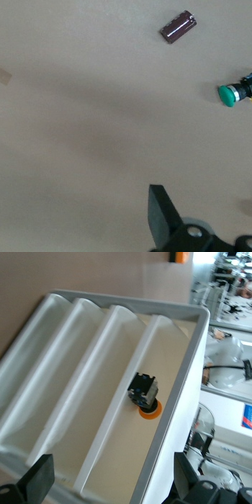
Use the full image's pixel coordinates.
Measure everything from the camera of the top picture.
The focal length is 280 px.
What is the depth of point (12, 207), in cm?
55.6
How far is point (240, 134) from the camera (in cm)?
48.6
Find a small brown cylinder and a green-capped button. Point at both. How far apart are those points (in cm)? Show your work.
Small brown cylinder: pixel (179, 26), depth ≈ 44.4 cm
Green-capped button: pixel (244, 90), depth ≈ 44.9 cm
Gap in the image plane ≈ 14.9 cm
Depth gap = 44.9 - 44.4 = 0.5 cm
Distance = sqrt(gap in the image plane^2 + depth gap^2) = sqrt(14.9^2 + 0.5^2) = 14.9 cm
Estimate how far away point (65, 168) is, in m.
0.531
